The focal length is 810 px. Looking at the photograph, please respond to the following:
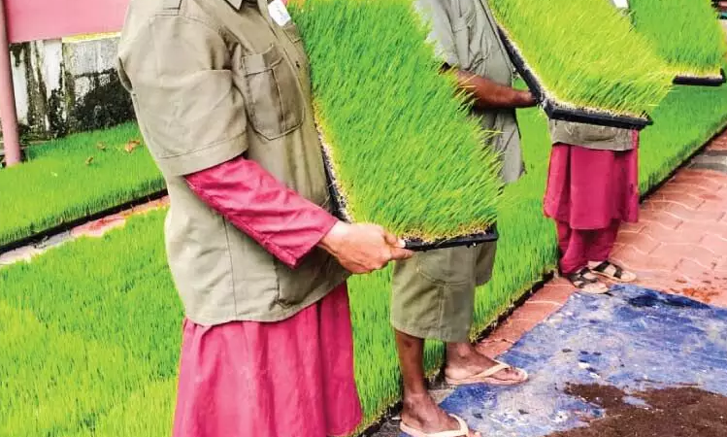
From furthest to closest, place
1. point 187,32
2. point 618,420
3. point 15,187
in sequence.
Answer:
point 15,187 > point 618,420 > point 187,32

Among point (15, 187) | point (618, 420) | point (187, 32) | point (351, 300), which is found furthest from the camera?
point (15, 187)

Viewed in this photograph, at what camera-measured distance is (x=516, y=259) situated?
3.96 m

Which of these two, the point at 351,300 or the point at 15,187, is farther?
the point at 15,187

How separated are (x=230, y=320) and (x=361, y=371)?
1.26m

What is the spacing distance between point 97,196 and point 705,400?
337cm

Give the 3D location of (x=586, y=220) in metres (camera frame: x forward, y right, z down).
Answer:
(3.84, 1.07, 0.01)

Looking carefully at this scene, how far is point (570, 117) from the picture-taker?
95.2 inches

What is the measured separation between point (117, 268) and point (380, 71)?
2312 millimetres

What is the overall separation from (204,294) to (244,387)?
22 cm

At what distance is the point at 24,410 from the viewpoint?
2.74 metres

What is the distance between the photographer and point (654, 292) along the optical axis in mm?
3848

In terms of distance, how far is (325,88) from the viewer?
187cm

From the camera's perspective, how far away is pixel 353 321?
3.32 m

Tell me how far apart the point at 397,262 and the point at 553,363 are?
0.83m

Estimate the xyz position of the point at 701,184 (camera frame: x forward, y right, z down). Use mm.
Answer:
(5533, 2344, -232)

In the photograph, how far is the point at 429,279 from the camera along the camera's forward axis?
8.81 feet

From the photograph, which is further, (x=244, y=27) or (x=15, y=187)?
(x=15, y=187)

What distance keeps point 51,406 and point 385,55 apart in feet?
5.53

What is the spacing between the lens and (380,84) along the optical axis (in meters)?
1.95

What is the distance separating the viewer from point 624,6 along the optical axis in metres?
3.58

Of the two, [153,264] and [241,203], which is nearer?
[241,203]

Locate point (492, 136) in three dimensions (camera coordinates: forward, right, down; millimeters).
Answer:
(2715, 437, -277)
